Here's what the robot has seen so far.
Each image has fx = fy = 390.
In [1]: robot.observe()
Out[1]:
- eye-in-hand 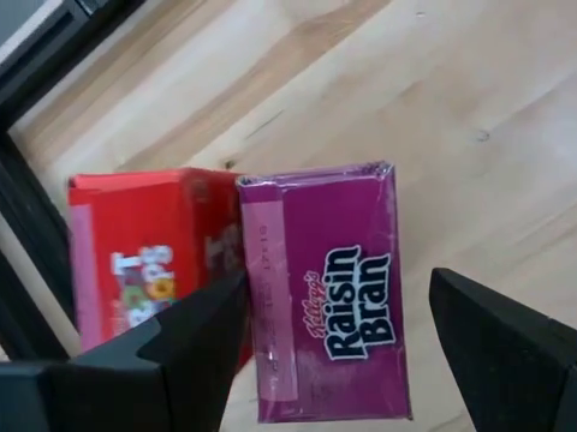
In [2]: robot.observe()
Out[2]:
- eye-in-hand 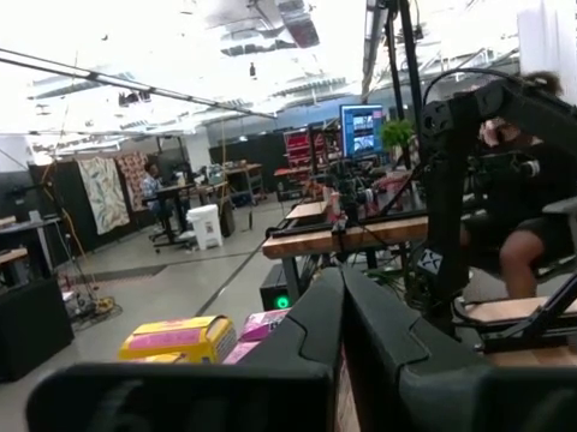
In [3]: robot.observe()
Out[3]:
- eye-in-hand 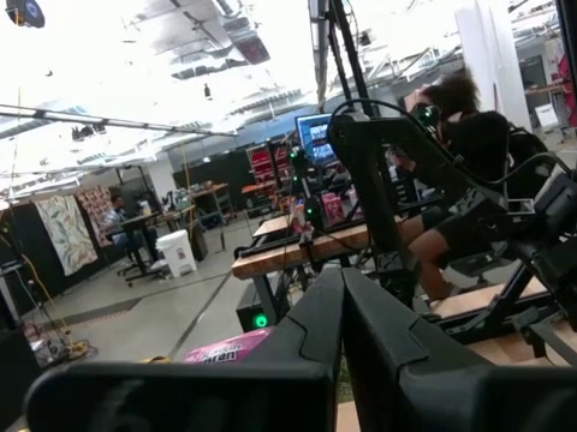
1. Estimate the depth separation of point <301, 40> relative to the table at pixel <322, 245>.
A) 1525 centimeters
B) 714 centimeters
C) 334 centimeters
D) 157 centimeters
C)
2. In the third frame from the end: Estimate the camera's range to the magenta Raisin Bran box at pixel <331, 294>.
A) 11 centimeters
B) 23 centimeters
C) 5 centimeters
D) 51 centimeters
A)
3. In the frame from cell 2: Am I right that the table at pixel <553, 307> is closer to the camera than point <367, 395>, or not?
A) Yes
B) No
B)
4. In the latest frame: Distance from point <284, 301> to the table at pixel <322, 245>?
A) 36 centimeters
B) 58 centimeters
B)
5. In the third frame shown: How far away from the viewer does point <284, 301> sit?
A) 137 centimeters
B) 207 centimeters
B)
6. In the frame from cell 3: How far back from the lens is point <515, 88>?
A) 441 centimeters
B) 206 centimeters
A)
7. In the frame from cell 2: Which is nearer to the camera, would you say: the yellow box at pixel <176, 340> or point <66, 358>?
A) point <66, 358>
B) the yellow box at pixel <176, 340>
B)
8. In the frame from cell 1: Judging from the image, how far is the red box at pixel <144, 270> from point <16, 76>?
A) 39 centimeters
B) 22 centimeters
B)
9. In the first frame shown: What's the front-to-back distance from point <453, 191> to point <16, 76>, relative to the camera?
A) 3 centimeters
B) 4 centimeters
B)
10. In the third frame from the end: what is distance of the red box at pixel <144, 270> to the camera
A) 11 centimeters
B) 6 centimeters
A)
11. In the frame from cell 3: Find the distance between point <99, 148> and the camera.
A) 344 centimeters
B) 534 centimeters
B)
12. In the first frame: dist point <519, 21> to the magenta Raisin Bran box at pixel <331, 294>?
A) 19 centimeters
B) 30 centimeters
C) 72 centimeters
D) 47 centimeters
A)
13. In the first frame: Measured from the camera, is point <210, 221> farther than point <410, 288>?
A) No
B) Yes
A)
